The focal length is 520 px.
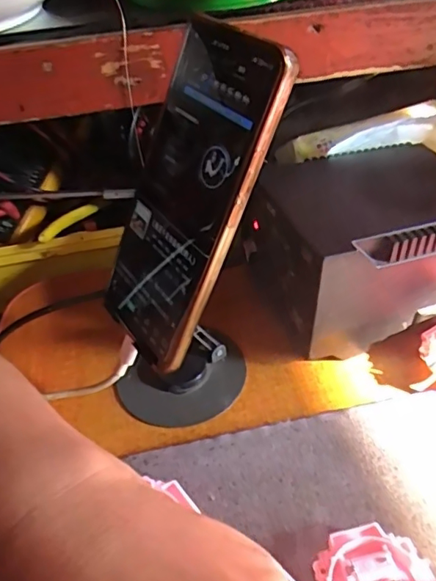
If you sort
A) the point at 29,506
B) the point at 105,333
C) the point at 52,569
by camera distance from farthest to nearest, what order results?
the point at 105,333
the point at 29,506
the point at 52,569

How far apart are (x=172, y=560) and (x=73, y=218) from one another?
1.184ft

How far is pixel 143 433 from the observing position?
310 millimetres

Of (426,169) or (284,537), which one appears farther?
(426,169)

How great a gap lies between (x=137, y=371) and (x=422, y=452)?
0.174 metres

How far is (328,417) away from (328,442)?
0.62 inches

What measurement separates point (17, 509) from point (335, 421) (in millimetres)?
180

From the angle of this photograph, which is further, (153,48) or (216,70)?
(153,48)

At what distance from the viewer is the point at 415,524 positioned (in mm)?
258

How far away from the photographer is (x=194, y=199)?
24.9 centimetres

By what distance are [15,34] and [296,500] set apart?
315mm

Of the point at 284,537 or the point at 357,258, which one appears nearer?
the point at 284,537

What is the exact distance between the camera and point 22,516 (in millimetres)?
180

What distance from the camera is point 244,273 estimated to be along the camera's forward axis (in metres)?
0.385

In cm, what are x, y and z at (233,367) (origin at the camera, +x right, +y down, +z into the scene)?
(1.0, 4.9, 34.2)

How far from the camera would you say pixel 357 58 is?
360 millimetres

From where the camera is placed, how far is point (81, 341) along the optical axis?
37.4 centimetres

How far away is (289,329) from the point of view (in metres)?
0.340

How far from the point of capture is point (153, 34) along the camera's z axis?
1.078 ft

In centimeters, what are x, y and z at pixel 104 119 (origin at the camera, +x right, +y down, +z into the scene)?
(-11.3, -17.0, 51.6)

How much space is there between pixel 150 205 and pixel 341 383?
0.162 m

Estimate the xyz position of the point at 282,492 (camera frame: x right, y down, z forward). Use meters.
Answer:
(0.033, 0.103, 0.273)

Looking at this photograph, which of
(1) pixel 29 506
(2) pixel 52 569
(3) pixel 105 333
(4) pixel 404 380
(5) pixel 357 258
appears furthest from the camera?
(3) pixel 105 333
